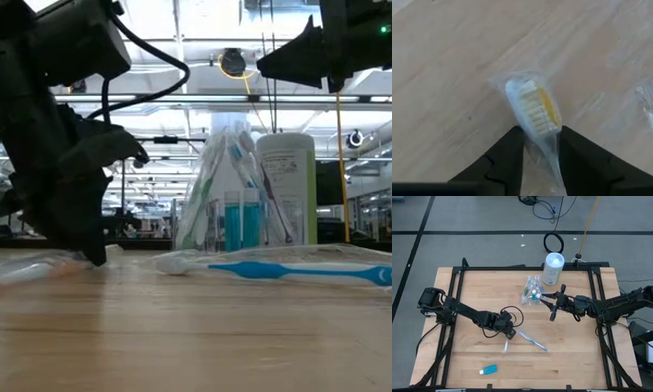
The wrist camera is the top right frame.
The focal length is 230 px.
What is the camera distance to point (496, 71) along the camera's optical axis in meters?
0.101

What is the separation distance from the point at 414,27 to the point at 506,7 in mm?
41

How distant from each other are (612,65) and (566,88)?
2.6 centimetres

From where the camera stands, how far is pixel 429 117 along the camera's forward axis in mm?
95

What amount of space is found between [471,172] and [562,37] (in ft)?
0.238

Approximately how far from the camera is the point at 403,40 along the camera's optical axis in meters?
0.095

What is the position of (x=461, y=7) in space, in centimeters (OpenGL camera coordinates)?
(-2.7, 4.0, -10.0)

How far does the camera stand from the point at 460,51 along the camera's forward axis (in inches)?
3.88

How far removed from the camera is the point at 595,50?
109 millimetres

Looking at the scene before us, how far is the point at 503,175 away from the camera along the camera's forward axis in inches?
2.45

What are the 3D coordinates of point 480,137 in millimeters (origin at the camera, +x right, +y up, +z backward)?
(-18, -17, -98)

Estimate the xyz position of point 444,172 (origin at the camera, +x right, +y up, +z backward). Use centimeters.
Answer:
(-3.3, -3.1, -9.5)

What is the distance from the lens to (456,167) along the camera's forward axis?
96 mm

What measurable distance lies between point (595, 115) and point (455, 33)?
0.073m

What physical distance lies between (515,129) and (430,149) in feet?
0.120

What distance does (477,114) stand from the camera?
0.098m

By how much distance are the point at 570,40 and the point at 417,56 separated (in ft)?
0.224

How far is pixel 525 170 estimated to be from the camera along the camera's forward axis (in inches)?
3.79
